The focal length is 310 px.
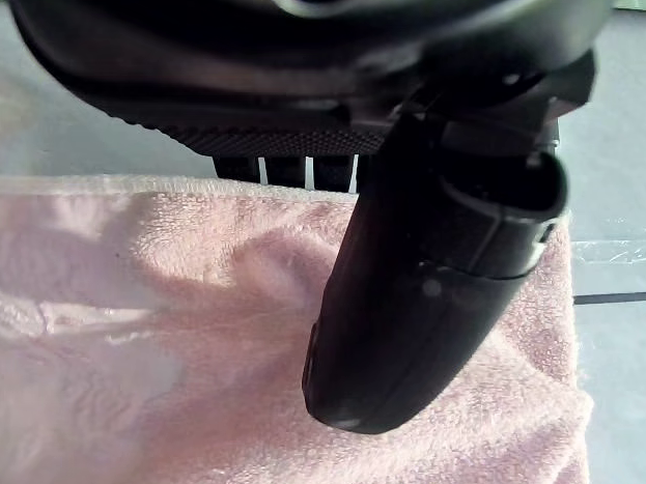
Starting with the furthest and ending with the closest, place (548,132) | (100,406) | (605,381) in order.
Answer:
1. (605,381)
2. (100,406)
3. (548,132)

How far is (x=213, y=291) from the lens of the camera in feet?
0.389

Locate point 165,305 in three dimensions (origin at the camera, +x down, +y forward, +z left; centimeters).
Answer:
(2.4, 11.9, 5.9)

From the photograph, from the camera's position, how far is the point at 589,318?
19.7 cm

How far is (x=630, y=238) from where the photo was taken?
205 mm

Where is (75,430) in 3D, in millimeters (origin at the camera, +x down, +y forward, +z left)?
(70, 116, 91)

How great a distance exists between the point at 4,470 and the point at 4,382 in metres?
0.032

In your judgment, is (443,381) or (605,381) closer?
(443,381)

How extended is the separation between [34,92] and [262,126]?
9.12 inches

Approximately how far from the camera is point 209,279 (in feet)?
0.391

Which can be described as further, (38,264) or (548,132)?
(38,264)

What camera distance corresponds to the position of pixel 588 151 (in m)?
0.211

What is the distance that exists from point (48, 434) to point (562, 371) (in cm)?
19.5

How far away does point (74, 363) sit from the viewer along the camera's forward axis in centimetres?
12.0

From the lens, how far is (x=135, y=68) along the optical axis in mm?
49

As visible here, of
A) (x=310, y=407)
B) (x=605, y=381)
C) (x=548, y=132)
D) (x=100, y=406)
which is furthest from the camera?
(x=605, y=381)

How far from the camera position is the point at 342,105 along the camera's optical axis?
0.052 meters

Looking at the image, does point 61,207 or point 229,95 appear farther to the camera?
point 61,207

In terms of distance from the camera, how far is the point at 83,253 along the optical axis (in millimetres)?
125

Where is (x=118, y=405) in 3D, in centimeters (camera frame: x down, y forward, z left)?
(6.0, 11.5, 7.4)

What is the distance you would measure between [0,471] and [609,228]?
13.35 inches

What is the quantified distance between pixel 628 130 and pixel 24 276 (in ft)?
1.162
